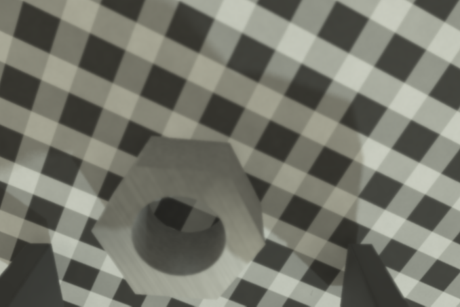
Q1. Do we move right or left to line up with point (10, 260)?
A1. left

Q2. Tell me the horizontal and vertical moves to align the end effector with the nut near (169, 249). I need it in cm. Digits only. Count right and down as positive.
A2. -0.8, -1.3

Q3. Need to align with point (208, 127): what's my horizontal and vertical correction in cm? Digits only. Count right and down as positive.
A3. 0.3, -4.6

Q4. How far ahead along the tool axis is point (10, 260) from the TCP in cm? Digits only.
A4. 0.7

